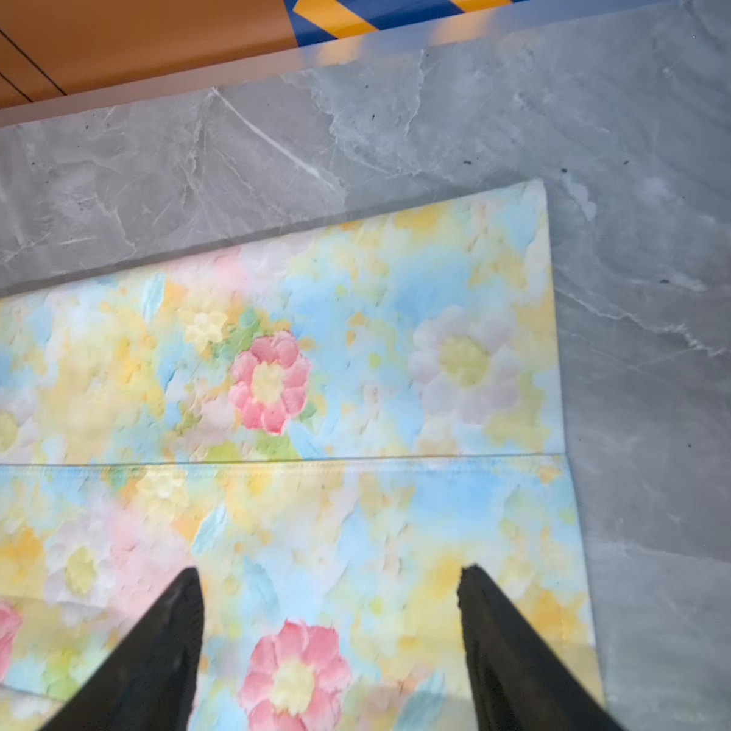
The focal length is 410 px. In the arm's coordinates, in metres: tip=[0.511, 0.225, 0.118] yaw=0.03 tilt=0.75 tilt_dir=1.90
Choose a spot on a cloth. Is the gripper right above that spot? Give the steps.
Cloth: pixel (281, 412)
Going straight down, the gripper lands at: (385, 525)
Offset right in the image ~ -0.052 m
Offset up in the image ~ 0.051 m
Image right, in the arm's axes = (cos(yaw), sin(yaw)) = (cos(0.03), sin(0.03)) = (1.000, 0.030)
Image up, in the arm's axes = (-sin(yaw), cos(yaw)) = (-0.030, 1.000)
Move = offset right * image right + offset up * image up = -0.052 * (1.000, 0.030) + 0.051 * (-0.030, 1.000) = (-0.054, 0.049) m
New position = tip + move = (0.511, 0.225) + (-0.054, 0.049) = (0.457, 0.274) m
Length of the move = sqrt((-0.054)**2 + 0.049**2) = 0.073 m
Lined up (within 0.02 m)? 0.073 >= 0.02, so no
